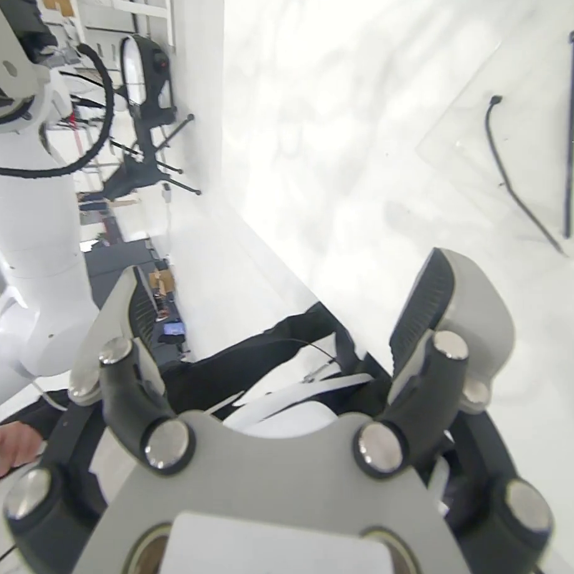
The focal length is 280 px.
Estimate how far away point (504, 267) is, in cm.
17.2
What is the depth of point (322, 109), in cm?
25.9
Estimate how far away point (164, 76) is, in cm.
234.7
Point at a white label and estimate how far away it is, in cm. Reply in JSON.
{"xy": [215, 556], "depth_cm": 4.5}
